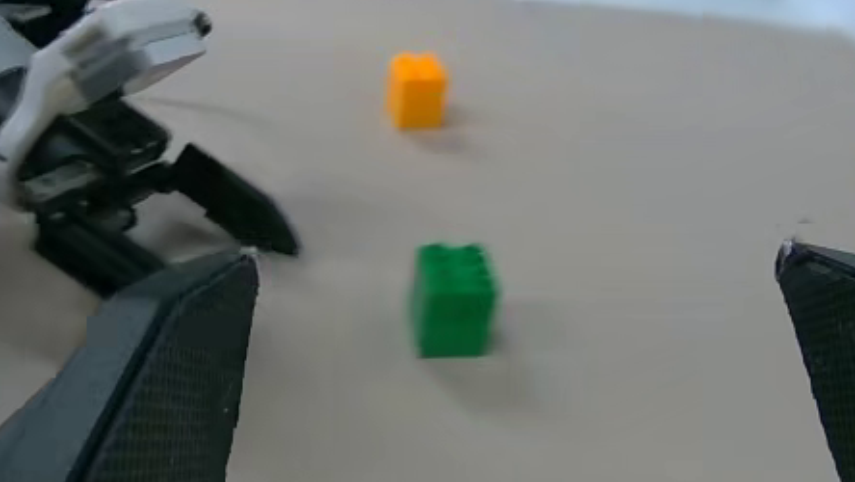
the green cube at (453, 299) range from camera (centimeters): 30.3
sensor-to-orange-yellow cube at (418, 89) distance (centimeters): 47.0
the orange-yellow cube at (418, 89) → the green cube at (453, 299) length (centimeters): 19.9
the orange-yellow cube at (418, 89) grip opening (centimeters): 3.6
